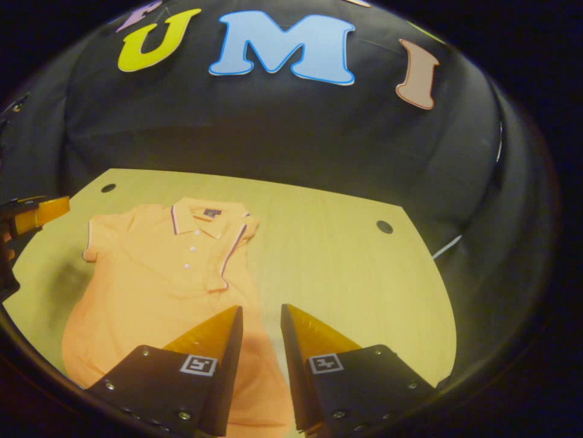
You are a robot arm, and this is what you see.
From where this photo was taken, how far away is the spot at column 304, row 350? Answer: 8.1 centimeters
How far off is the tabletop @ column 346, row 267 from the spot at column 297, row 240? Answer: 12.3 centimeters
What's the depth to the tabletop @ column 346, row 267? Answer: 37.4 centimeters
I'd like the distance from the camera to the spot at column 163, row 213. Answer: 38.7 centimeters
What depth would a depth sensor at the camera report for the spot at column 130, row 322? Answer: 17.1 centimeters
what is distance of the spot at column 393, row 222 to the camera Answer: 54.1 centimeters
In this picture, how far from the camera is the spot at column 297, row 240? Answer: 41.5 centimeters
